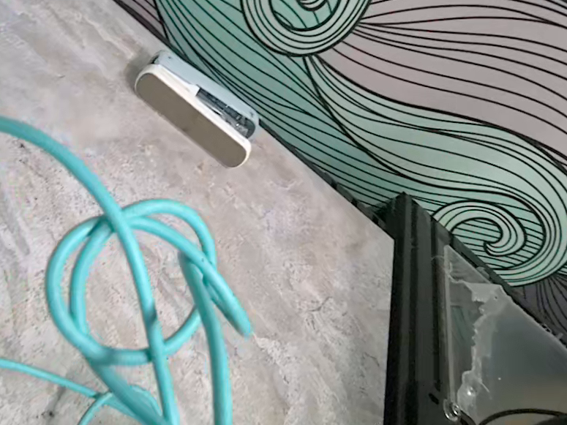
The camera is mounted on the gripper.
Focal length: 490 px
- Range to the point at (349, 219) (centimetres)? Digits only.
= 48.5
- Estimate depth: the point at (344, 391). I need it in centimetres. Digits only.
= 37.3
- Who's closer to the camera, the point at (533, 211) or the point at (534, 88)?
= point at (534, 88)
- which is nearer, the point at (489, 140) or the point at (122, 21)
= point at (122, 21)
- Could you estimate how far the point at (540, 203) is from the camera (centimetres)? Digits only.
= 55.9
